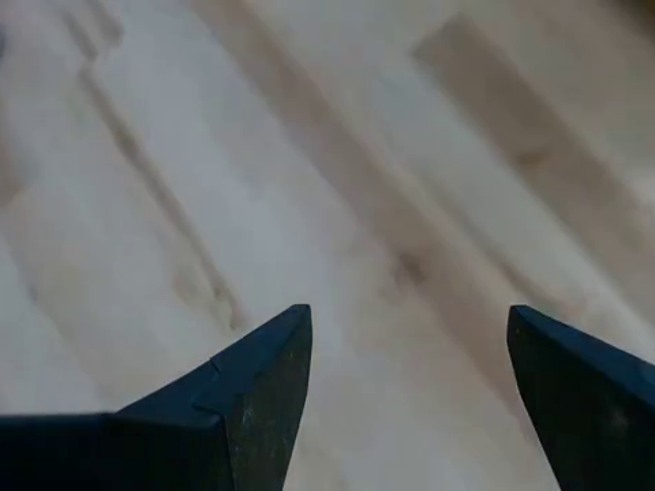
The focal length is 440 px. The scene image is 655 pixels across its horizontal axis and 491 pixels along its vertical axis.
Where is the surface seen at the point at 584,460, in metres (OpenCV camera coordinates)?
(0.044, 0.037, 0.070)

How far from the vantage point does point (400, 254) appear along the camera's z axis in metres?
0.246

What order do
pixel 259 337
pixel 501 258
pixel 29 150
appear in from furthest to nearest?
pixel 29 150 > pixel 501 258 > pixel 259 337

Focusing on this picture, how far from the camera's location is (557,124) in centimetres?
24.4

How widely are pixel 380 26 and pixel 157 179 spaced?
16.6 centimetres

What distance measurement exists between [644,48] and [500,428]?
236 millimetres

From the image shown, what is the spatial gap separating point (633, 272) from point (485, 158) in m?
0.102

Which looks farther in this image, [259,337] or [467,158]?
[467,158]

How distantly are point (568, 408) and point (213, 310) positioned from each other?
21.2cm

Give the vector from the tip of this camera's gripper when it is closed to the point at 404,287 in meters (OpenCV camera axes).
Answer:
(0.022, 0.004, 0.135)

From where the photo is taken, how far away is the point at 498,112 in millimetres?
252

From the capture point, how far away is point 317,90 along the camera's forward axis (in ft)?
0.894

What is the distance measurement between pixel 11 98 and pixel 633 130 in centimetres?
38.7

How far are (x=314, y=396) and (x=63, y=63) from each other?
0.877ft

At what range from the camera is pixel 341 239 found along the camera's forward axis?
25.3 centimetres

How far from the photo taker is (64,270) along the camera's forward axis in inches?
10.90

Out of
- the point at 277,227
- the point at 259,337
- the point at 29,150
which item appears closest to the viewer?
the point at 259,337

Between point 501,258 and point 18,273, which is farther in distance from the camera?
point 18,273

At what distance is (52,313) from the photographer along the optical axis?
27.3cm

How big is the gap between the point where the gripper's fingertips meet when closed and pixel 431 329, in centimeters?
13.6

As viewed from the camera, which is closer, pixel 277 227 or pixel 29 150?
pixel 277 227

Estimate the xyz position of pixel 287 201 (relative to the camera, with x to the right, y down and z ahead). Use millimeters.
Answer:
(-23, -26, 263)

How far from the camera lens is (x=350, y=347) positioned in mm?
242

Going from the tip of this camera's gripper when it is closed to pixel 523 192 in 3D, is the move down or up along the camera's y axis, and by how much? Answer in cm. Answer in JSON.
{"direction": "up", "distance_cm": 4.9}

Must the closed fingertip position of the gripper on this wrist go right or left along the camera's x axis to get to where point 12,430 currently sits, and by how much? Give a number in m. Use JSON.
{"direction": "left", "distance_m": 0.046}

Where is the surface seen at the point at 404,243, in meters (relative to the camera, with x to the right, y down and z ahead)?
(0.044, -0.001, 0.247)

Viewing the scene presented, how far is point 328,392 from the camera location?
23.9 centimetres
